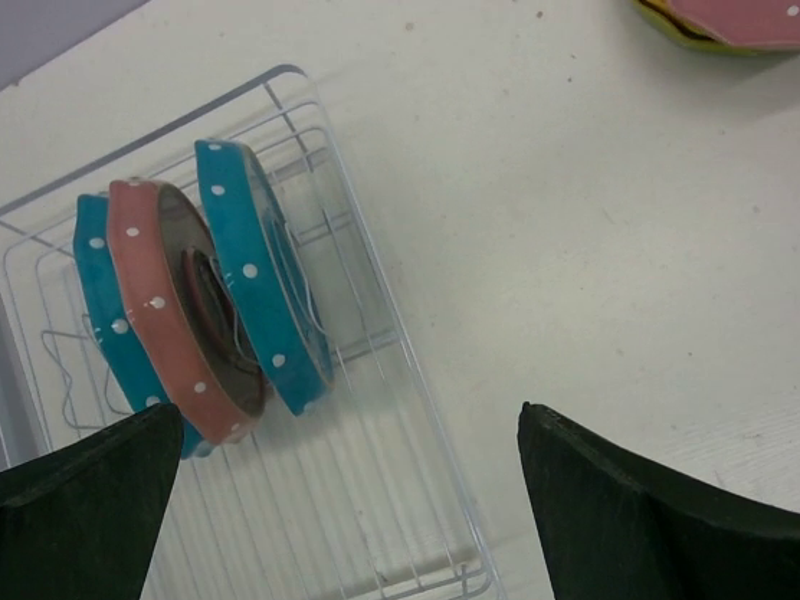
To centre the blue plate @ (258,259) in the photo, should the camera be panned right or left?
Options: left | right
left
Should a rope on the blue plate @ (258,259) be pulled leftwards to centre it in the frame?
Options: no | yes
no
